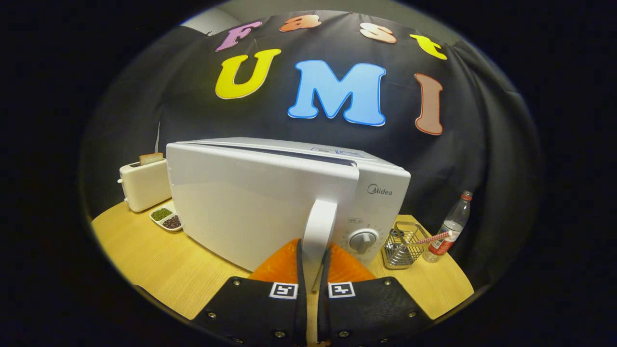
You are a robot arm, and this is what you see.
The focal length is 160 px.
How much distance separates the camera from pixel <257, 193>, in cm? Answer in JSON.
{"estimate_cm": 15.1}
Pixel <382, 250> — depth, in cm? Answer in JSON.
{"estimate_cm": 31.4}
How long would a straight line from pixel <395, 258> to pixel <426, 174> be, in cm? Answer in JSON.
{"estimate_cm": 40.5}
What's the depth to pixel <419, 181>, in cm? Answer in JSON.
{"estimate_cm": 50.4}
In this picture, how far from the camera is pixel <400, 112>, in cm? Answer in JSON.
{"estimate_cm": 45.4}
